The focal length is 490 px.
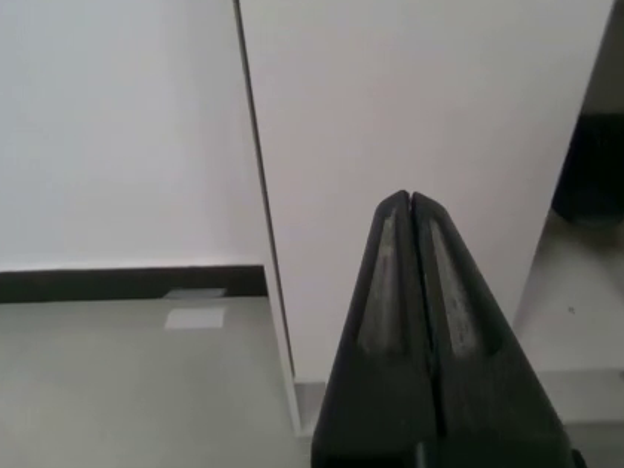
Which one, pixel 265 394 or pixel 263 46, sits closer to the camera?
pixel 263 46

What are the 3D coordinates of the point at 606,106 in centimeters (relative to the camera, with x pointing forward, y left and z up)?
(63.4, -41.7, 18.1)

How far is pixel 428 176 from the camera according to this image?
0.41 m

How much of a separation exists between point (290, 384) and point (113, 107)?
0.42m

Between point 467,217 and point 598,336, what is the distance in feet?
1.03

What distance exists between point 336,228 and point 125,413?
0.46m

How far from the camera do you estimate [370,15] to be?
0.33m

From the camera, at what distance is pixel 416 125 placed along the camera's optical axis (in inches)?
14.84

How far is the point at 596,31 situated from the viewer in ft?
1.04

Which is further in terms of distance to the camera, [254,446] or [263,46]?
[254,446]

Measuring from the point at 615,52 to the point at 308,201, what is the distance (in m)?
0.48

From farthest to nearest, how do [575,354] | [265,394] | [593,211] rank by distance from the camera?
[265,394] > [575,354] > [593,211]

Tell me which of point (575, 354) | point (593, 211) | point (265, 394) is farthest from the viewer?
point (265, 394)

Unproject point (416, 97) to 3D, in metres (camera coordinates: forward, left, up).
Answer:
(0.362, -0.080, 0.105)

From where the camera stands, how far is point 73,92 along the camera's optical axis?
0.64 meters

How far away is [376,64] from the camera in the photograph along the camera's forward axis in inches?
13.75

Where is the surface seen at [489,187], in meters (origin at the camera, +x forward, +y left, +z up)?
(0.407, -0.155, 0.040)

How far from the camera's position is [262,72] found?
1.179 feet

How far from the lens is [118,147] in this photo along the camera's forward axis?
0.69m

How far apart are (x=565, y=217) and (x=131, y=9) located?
0.53 m

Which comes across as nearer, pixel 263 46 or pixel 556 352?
pixel 263 46

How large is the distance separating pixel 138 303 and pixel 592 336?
27.74 inches

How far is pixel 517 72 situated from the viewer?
34.2 centimetres
